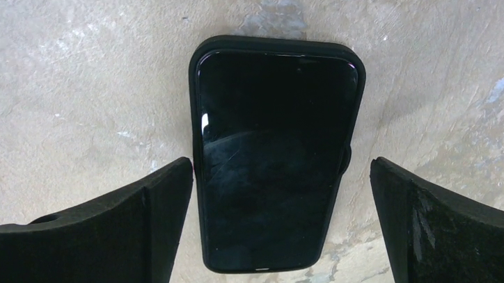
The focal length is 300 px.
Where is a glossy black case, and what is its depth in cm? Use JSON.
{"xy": [228, 44], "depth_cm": 11.7}
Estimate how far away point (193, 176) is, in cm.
15.2
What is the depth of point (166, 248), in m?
0.116
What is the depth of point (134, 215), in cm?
9.1
